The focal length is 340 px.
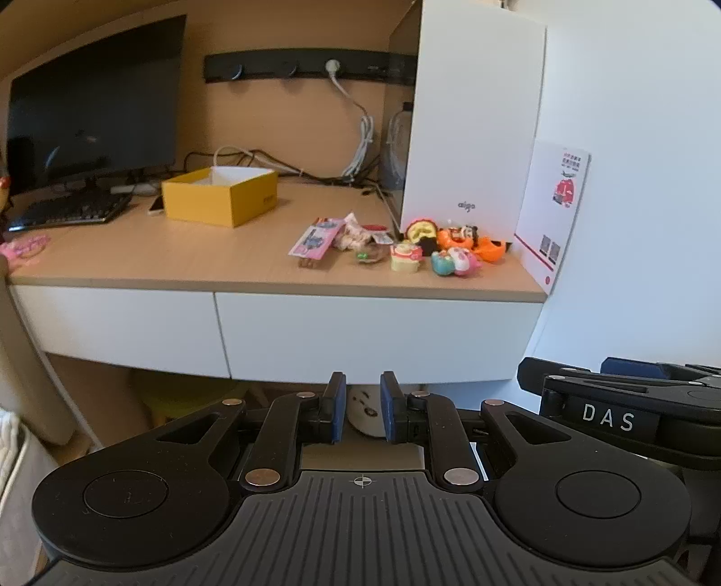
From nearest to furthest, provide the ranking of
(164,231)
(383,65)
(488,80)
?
(488,80), (164,231), (383,65)

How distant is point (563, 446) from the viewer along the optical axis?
64 mm

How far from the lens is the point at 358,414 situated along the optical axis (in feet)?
3.462

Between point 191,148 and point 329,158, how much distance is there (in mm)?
398

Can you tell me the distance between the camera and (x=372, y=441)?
3.571 feet

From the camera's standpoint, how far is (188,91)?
2.288ft

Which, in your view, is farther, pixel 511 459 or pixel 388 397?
pixel 388 397

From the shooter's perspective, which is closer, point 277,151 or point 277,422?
point 277,422

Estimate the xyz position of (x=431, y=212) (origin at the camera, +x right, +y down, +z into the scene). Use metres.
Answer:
(0.105, -0.136, 0.520)

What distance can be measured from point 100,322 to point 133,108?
57.7cm

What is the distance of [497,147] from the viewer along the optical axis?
46.6 cm

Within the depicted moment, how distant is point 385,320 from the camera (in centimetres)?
44.6

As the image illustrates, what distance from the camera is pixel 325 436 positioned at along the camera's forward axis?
0.310ft

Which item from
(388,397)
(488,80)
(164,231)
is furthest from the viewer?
(164,231)

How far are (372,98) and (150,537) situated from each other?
913 mm

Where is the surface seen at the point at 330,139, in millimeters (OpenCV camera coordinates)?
(-92, -420, 817)

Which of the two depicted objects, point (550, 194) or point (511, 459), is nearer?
point (511, 459)

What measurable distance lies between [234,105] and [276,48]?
19.0 centimetres

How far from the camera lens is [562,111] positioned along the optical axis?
37.6cm

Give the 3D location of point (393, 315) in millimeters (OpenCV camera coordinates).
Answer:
(36, 23, 443)

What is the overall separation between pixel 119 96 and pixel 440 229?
2.829 ft

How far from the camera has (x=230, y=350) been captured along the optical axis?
1.494ft

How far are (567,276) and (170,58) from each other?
0.949 metres
